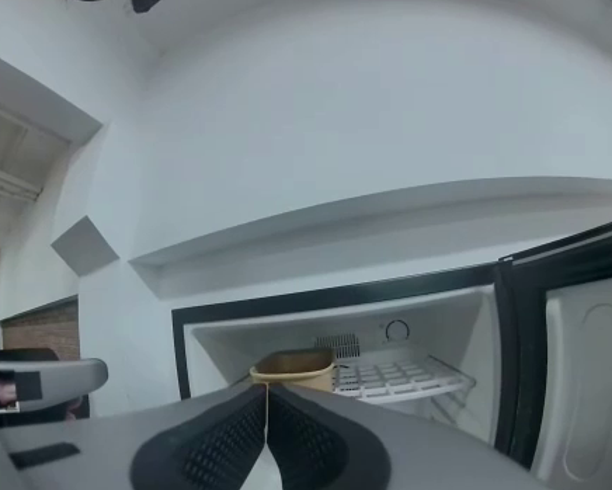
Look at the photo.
Relative to the camera, point (x=180, y=319) sits at a depth of 9.4 in.
The camera's distance to point (x=191, y=347) comes out to 9.1 in.
The camera depth at point (x=331, y=270) is 25.8 in.
The distance from point (x=340, y=301) to point (x=357, y=388) is 6.0 in.
The camera depth at point (x=324, y=266) is 26.1 in.
